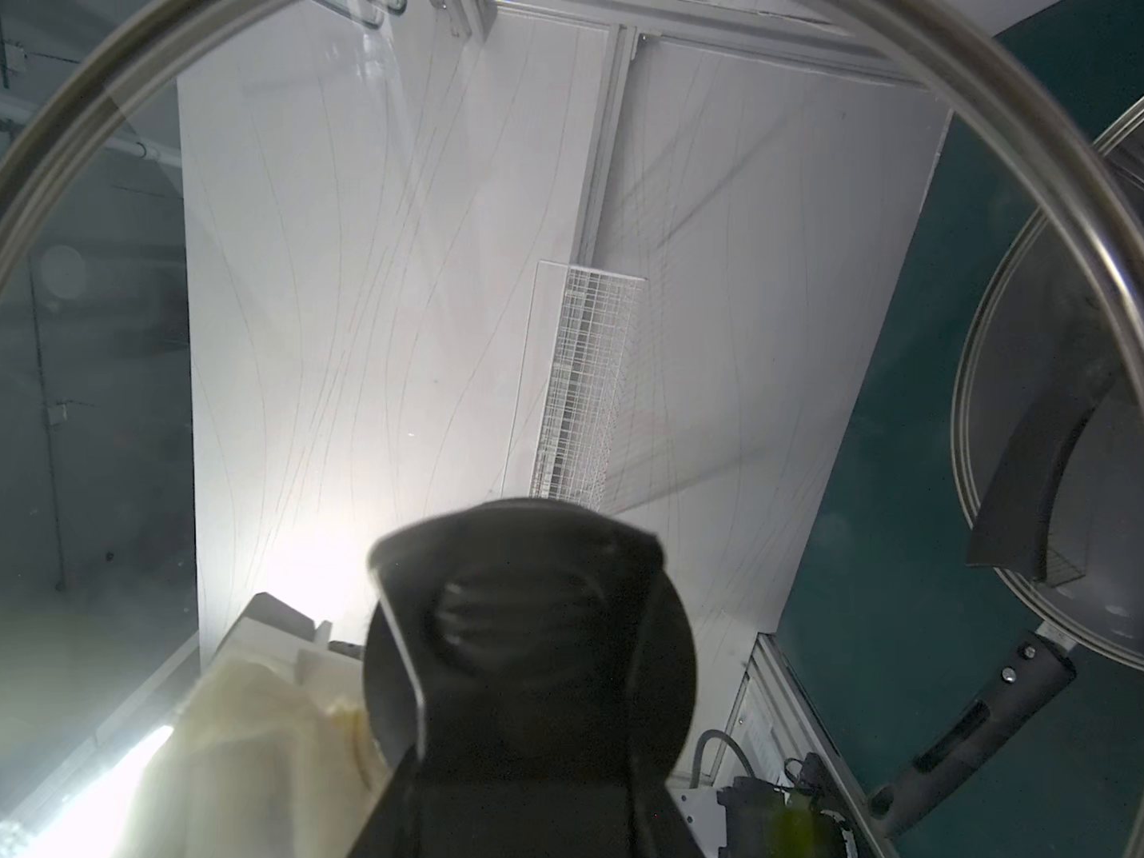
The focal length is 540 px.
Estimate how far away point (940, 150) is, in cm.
63.8
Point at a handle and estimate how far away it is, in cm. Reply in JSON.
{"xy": [1038, 671], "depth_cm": 33.2}
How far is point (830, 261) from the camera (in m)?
0.685
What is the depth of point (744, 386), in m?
0.744
